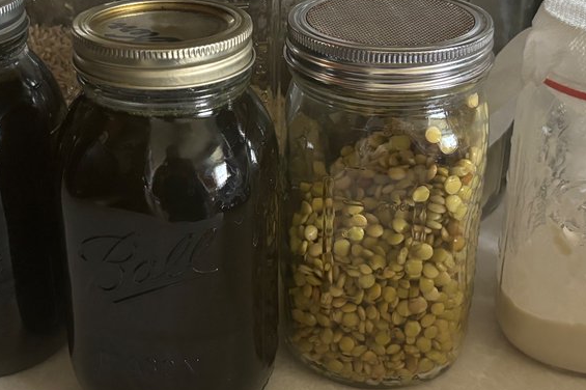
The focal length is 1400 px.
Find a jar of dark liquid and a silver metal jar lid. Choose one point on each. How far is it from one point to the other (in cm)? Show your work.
Jar of dark liquid: pixel (168, 215), depth ≈ 58.6 cm
Silver metal jar lid: pixel (390, 42), depth ≈ 59.9 cm
Offset in the image plane ≈ 11.9 cm
Depth offset = 59.9 − 58.6 = 1.3 cm
Distance = √(offset in the image plane² + depth offset²) = √(11.9² + 1.3²) = 12.0 cm
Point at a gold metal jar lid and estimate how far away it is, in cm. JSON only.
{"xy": [162, 44], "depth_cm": 57.4}
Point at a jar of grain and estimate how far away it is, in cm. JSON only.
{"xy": [382, 182], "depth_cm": 61.8}
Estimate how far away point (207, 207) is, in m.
0.589
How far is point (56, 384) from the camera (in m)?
0.681
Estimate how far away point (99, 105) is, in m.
0.596
